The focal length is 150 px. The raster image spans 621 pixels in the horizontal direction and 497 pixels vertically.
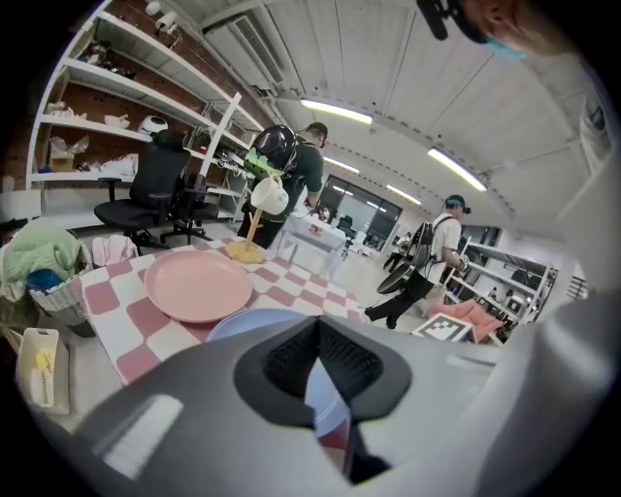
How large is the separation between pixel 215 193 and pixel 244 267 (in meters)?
2.871

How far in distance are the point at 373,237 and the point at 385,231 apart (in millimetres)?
481

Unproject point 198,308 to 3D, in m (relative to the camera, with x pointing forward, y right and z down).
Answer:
(0.252, -0.244, 0.128)

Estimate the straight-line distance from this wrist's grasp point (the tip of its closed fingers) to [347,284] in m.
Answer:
2.495

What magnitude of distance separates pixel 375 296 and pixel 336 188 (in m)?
3.676

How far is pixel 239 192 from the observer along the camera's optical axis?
2.523 m

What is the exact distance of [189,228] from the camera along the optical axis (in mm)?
1361

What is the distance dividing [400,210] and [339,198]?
2139 mm

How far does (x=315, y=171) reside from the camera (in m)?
1.037

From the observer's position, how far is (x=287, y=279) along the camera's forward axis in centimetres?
52.8

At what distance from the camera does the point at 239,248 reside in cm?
54.6

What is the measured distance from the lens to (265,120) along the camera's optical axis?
261.5 centimetres

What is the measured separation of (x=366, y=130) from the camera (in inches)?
96.50

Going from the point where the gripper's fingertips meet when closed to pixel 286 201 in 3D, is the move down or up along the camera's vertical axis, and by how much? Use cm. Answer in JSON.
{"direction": "up", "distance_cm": 20.5}

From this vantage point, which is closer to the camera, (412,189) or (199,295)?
(199,295)

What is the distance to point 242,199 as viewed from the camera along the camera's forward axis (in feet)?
8.271

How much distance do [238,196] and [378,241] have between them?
443.1 cm

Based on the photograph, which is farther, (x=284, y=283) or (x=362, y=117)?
(x=362, y=117)

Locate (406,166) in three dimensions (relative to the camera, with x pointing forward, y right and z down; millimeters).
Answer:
(3007, 2299, -2022)

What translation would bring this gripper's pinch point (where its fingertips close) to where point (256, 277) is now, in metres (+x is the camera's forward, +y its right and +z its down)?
(0.343, -0.191, 0.042)

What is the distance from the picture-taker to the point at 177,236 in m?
1.405

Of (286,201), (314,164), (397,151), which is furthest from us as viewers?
(397,151)

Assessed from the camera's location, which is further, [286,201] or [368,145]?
[368,145]

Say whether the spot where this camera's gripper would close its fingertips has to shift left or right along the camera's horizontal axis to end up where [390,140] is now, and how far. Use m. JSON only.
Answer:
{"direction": "right", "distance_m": 1.553}

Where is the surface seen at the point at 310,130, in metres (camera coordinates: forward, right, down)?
(1.085, -0.020, -1.031)

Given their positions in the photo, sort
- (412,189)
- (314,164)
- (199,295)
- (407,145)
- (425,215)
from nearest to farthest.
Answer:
(199,295), (314,164), (407,145), (412,189), (425,215)

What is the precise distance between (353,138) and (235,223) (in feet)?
10.891
